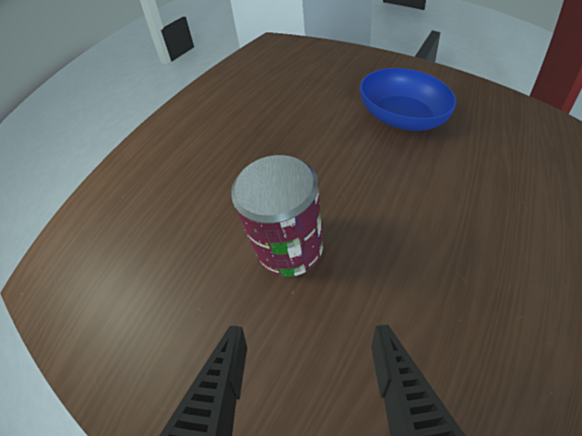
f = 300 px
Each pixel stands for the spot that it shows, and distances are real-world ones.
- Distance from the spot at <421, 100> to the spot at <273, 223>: 39.6 centimetres
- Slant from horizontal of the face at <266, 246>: 90°
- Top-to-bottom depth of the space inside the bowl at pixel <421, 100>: 4.2 centimetres
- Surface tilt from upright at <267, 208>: 90°
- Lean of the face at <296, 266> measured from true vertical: 0°
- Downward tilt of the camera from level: 55°
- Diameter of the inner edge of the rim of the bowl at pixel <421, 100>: 15.0 centimetres
